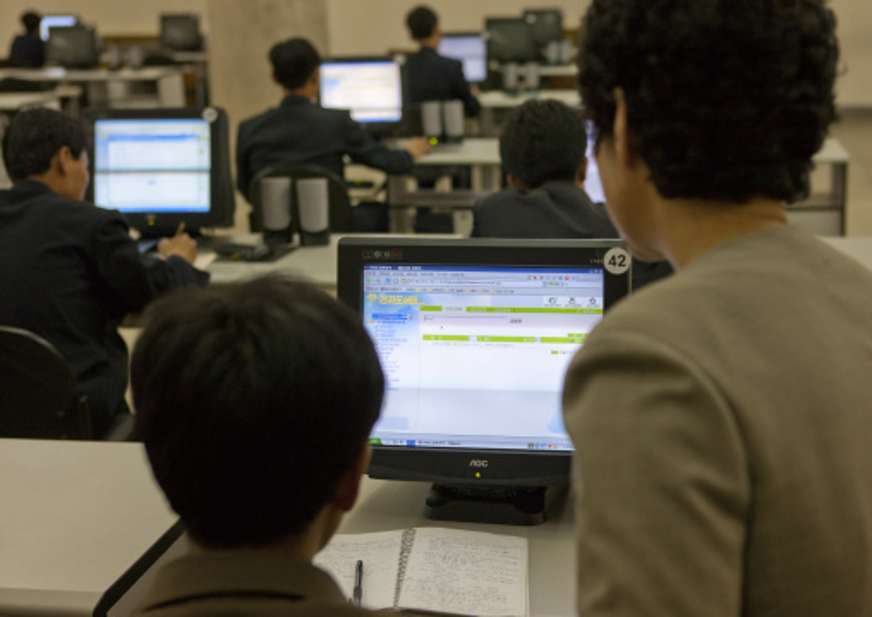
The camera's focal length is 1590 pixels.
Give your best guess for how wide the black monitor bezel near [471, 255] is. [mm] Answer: 389
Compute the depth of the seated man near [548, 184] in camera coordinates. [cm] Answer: 321.0
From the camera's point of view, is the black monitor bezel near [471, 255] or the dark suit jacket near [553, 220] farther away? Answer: dark suit jacket
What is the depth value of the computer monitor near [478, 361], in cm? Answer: 214.8
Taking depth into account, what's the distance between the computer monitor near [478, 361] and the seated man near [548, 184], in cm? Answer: 112.3
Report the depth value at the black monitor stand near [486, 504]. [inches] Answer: 87.3
